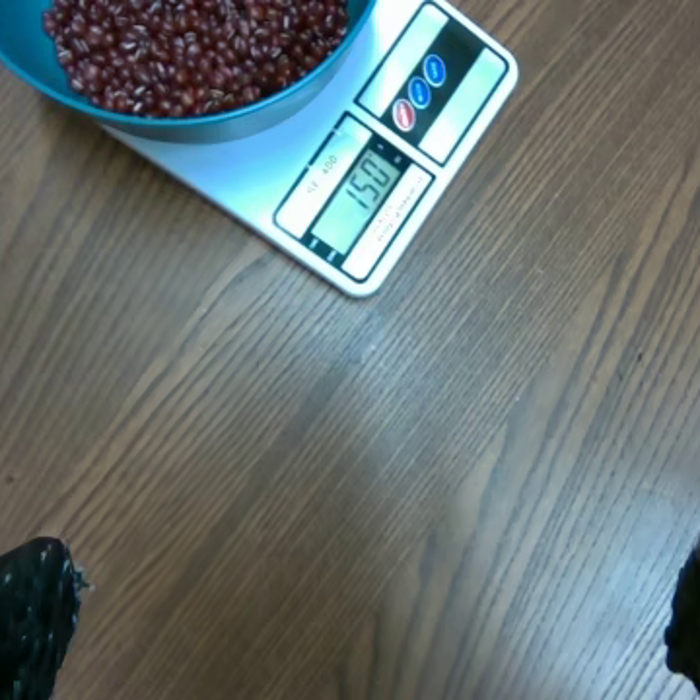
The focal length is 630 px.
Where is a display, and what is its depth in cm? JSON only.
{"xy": [368, 185], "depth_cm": 31.4}
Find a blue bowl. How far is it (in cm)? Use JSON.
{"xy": [26, 39], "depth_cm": 25.4}
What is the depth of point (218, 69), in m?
0.27
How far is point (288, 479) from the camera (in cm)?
32.0
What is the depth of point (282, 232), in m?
0.31
